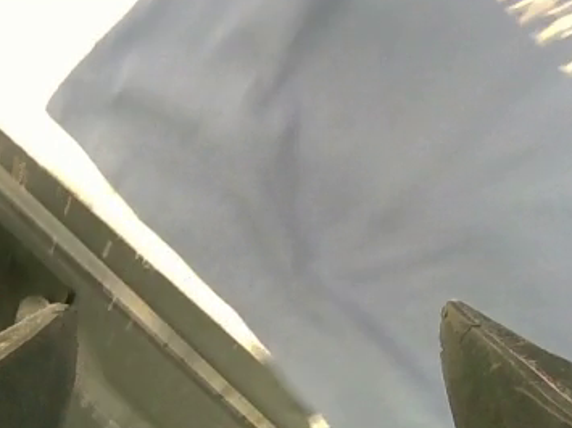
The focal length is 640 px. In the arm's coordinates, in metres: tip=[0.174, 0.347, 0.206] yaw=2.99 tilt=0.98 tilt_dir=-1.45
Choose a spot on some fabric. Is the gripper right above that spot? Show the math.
Fabric: at (321, 108)
Where the gripper would land: (408, 292)
Offset right in the image ≈ -0.045 m
Offset up in the image ≈ 0.101 m
Image right, in the arm's axes = (cos(yaw), sin(yaw)) = (cos(2.99), sin(2.99)) = (-0.989, 0.151)
Image up, in the arm's axes = (-sin(yaw), cos(yaw)) = (-0.151, -0.989)
Move = offset right * image right + offset up * image up = -0.045 * (-0.989, 0.151) + 0.101 * (-0.151, -0.989) = (0.029, -0.107) m
New position = tip + move = (0.174, 0.347) + (0.029, -0.107) = (0.203, 0.240) m
Distance to move = sqrt(0.029^2 + (-0.107)^2) = 0.111 m
Lined up (within 0.02 m)? 0.111 >= 0.02, so no
